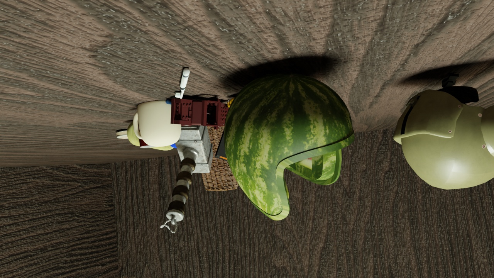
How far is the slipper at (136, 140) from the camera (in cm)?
109.6
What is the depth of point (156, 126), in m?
0.79
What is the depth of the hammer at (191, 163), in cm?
88.7
